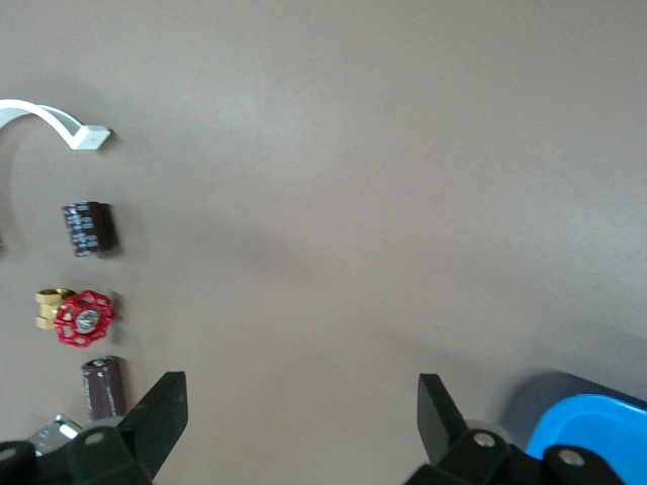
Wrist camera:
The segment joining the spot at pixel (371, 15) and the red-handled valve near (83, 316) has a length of 0.350 m.
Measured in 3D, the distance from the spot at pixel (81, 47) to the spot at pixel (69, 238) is 0.176 m.
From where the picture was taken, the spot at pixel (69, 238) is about 0.378 m away.
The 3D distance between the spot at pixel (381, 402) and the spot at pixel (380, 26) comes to 0.305 m.
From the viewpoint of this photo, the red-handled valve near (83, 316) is 0.346 m away.
